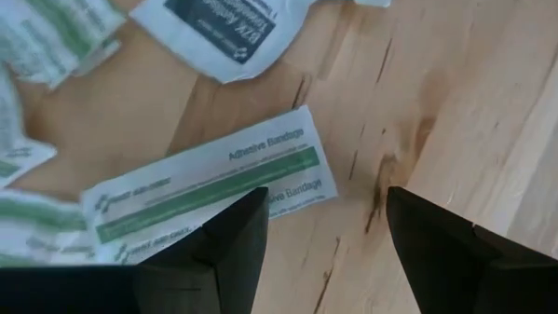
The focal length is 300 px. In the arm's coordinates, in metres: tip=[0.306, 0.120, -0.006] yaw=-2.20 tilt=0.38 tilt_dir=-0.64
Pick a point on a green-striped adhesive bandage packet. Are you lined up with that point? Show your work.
Green-striped adhesive bandage packet: at (145, 208)
Where the gripper would land: (331, 195)
Error right in the image ≈ -0.067 m
Error up in the image ≈ -0.004 m
Image right, in the arm's axes = (cos(yaw), sin(yaw)) = (cos(-2.20), sin(-2.20)) = (-0.589, -0.808)
Image up, in the arm's axes = (-sin(yaw), cos(yaw)) = (0.808, -0.589)
Move = error right * image right + error up * image up = -0.067 * (-0.589, -0.808) + (-0.004) * (0.808, -0.589) = (0.036, 0.056) m
Goal = tip + move = (0.306, 0.120) + (0.036, 0.056) = (0.342, 0.176) m
Length of the move = sqrt(0.036^2 + 0.056^2) = 0.067 m
Lined up (within 0.02 m)? 0.067 >= 0.02, so no
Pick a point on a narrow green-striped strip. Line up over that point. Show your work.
Narrow green-striped strip: at (301, 160)
Where the gripper would land: (331, 195)
Error right in the image ≈ -0.012 m
Error up in the image ≈ 0.013 m
Image right, in the arm's axes = (cos(yaw), sin(yaw)) = (cos(-2.20), sin(-2.20)) = (-0.589, -0.808)
Image up, in the arm's axes = (-sin(yaw), cos(yaw)) = (0.808, -0.589)
Move = error right * image right + error up * image up = -0.012 * (-0.589, -0.808) + 0.013 * (0.808, -0.589) = (0.018, 0.002) m
Goal = tip + move = (0.306, 0.120) + (0.018, 0.002) = (0.324, 0.122) m
Length of the move = sqrt(0.018^2 + 0.002^2) = 0.018 m
Lined up to begin with (within 0.02 m)? 0.018 < 0.02, so yes
